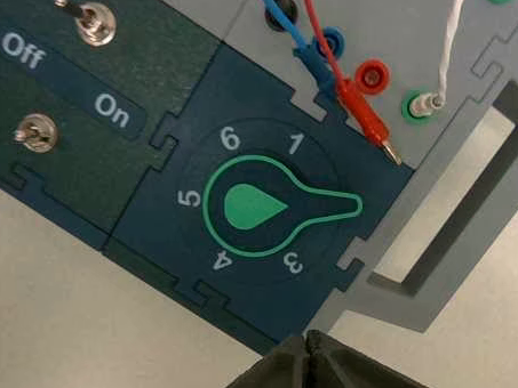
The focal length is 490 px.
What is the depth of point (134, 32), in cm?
20.5
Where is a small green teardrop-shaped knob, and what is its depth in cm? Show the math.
Location: (261, 207)
Opposite edges: (225, 196), (268, 220)
Span in the image = √((268 − 225)² + (220 − 196)²) = 49 px
Real span ≈ 2.0 cm
Depth = focal length × real span ÷ span in the image = 490 × 2.0 ÷ 49 = 20.0 cm
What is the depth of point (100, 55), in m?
0.208
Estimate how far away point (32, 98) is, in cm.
21.4
